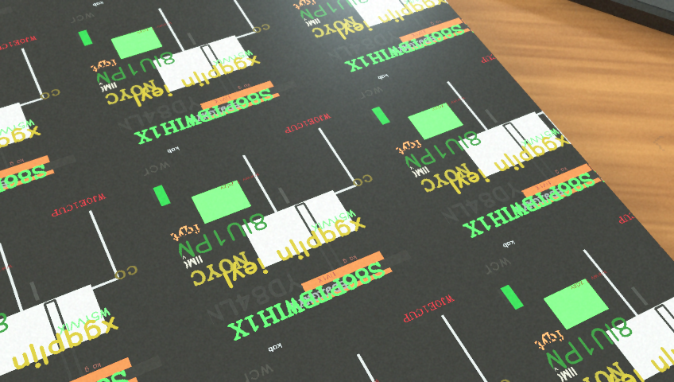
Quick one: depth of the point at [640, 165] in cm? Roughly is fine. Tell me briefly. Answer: Estimated at 24 cm.
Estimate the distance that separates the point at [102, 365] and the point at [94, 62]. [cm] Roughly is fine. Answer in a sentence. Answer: That's roughly 9 cm.
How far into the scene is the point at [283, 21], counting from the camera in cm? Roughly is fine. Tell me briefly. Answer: About 25 cm.
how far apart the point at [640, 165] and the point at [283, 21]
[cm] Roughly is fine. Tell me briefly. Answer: 11 cm or so.
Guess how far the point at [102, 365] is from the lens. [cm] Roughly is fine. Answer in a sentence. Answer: I'd estimate 18 cm.
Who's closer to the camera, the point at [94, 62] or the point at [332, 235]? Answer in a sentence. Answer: The point at [332, 235] is the nearer one.
